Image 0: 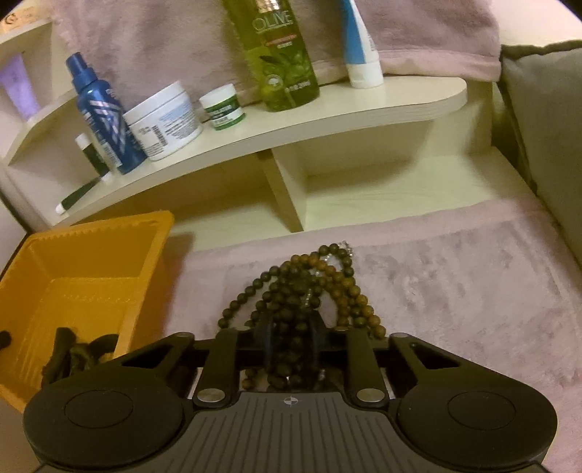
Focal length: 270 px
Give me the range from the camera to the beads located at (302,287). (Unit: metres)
0.18
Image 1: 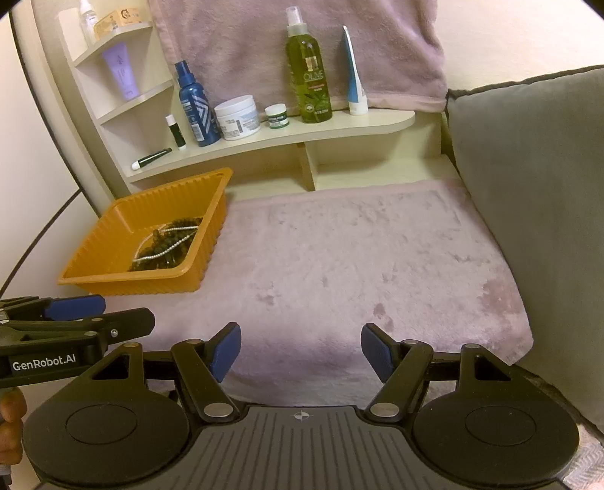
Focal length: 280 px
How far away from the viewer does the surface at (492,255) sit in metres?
0.27
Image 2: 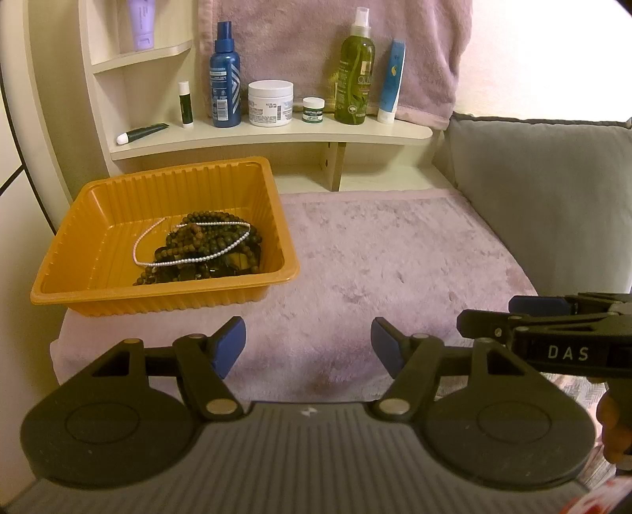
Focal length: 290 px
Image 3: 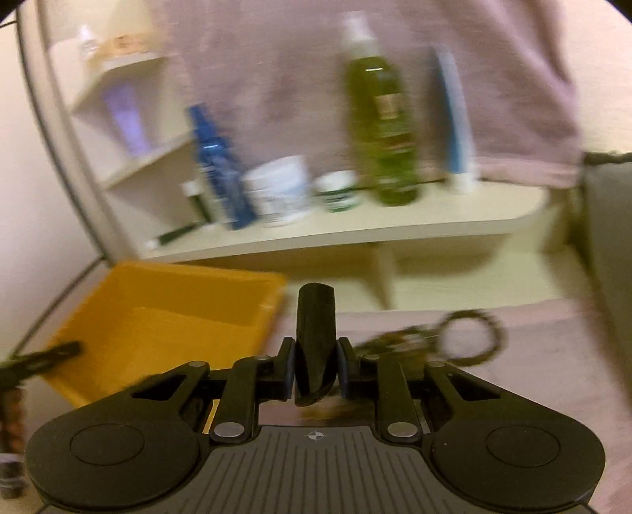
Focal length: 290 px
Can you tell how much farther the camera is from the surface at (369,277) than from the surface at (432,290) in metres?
0.05
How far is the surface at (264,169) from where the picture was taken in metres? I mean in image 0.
0.20
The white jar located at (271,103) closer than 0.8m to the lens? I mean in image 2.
yep
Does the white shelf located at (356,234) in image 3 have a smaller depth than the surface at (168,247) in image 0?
yep
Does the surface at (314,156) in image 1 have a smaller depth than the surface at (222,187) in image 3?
nope
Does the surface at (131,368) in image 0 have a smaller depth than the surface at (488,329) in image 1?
yep
